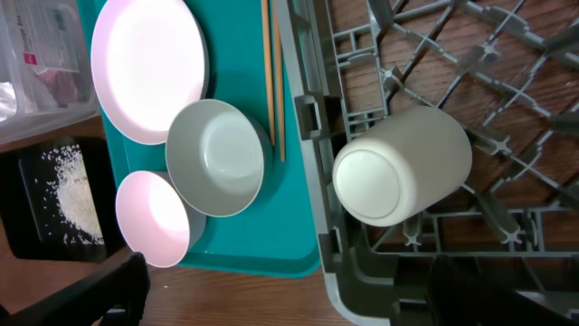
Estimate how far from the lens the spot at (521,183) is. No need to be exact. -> About 229 millimetres.
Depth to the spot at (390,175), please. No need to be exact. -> About 167 millimetres.
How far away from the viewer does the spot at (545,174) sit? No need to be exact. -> About 223 millimetres.
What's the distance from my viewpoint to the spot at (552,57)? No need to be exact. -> About 207 millimetres.
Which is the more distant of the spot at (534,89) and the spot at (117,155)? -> The spot at (117,155).
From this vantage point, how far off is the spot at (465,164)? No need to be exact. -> About 200 millimetres.
